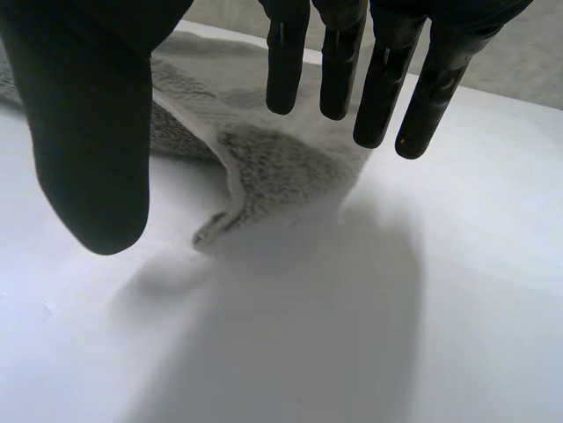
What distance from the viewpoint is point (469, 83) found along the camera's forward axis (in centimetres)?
60.7

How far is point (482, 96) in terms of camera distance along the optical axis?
0.573 metres

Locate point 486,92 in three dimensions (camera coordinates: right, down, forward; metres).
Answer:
(0.367, -0.205, 0.606)

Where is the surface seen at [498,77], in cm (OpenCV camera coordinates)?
(37.8, -22.4, 59.0)

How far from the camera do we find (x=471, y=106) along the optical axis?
1.747 feet

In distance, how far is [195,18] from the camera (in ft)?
2.249

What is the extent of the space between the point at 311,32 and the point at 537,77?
0.391 m

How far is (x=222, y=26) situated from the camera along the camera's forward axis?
0.680 meters

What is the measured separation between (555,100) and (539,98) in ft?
0.080

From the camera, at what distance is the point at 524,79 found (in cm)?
58.0

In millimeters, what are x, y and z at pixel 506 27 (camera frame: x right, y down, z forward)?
(366, -290, 552)

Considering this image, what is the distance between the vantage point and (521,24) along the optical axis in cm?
54.3

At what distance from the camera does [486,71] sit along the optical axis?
59.0 cm

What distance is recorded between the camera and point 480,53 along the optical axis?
580 millimetres

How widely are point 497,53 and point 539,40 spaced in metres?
0.057
